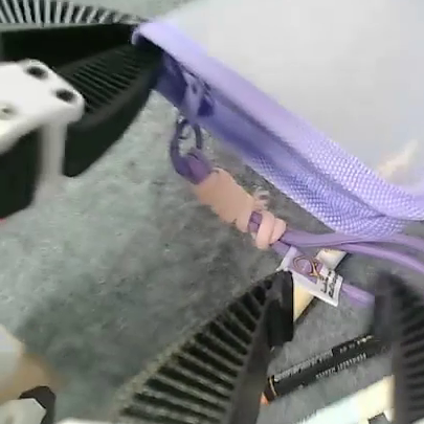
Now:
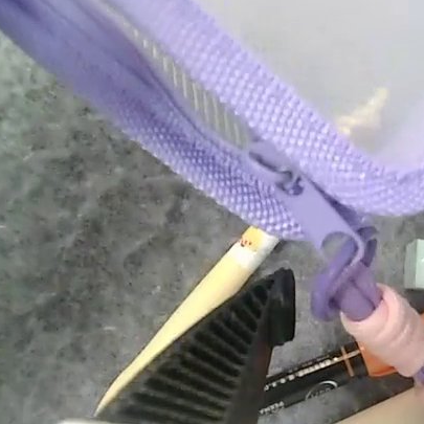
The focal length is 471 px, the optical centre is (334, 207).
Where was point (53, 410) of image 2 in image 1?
hidden
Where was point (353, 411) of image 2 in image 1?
hidden
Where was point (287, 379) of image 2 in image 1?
[362, 337]
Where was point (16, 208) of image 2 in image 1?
[179, 238]
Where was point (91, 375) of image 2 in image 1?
hidden
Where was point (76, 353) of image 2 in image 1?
hidden
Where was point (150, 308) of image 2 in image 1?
hidden
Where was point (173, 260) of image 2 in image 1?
[280, 265]
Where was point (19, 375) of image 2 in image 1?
hidden
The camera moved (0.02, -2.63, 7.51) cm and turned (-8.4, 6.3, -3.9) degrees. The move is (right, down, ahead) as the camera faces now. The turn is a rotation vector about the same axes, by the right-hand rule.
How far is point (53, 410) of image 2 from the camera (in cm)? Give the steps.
Same point in image 1: hidden, so can't triangulate
Depth by eye ~ 14.7 cm
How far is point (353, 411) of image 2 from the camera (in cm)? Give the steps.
Same point in image 1: hidden, so can't triangulate
Depth by eye ~ 15.3 cm
